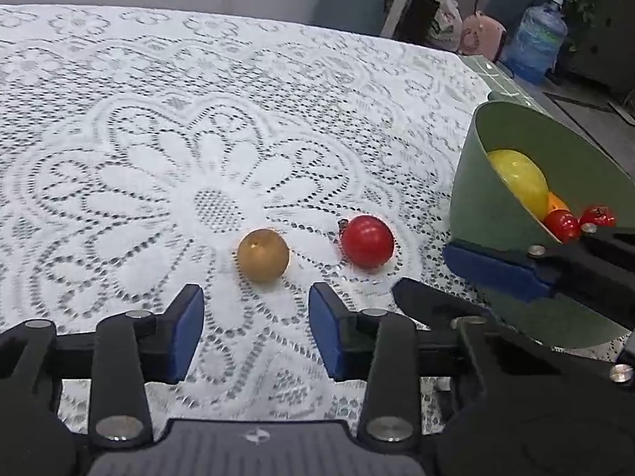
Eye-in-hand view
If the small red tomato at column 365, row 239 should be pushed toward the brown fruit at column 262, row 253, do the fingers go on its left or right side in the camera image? right
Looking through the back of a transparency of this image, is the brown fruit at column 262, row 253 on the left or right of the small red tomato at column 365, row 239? right
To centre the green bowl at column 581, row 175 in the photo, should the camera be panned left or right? right
